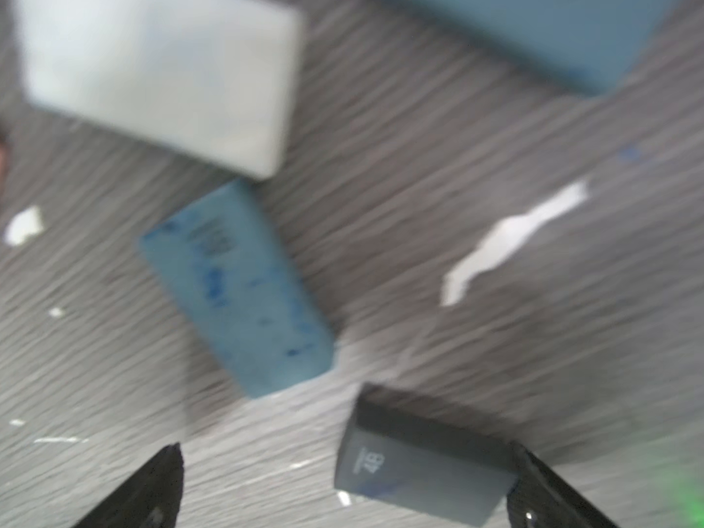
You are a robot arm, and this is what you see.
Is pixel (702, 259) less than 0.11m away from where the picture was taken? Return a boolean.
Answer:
true
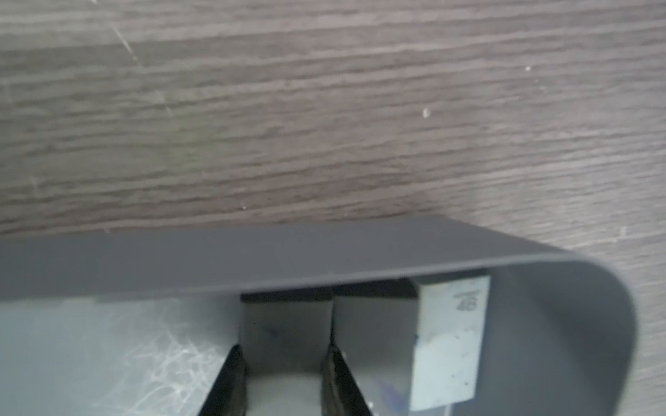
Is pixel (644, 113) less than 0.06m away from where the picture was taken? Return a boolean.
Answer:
false
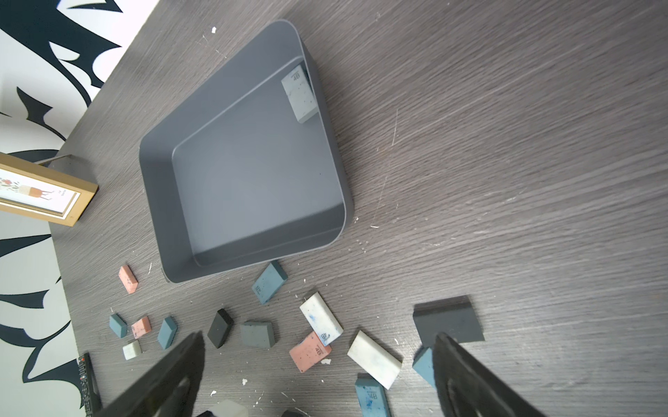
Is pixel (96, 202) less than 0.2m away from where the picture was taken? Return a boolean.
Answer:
false
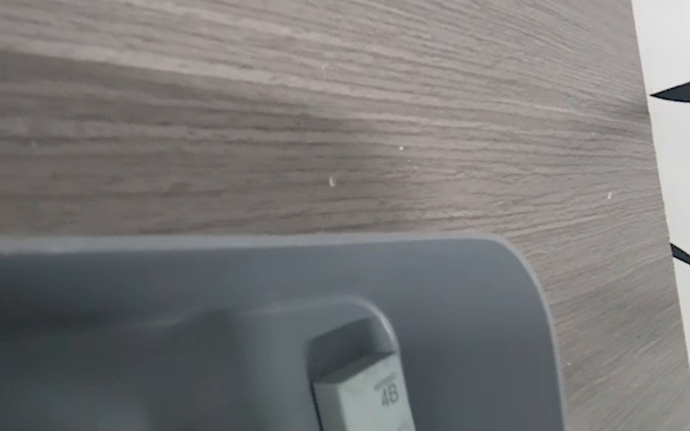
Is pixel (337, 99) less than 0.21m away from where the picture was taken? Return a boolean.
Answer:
true
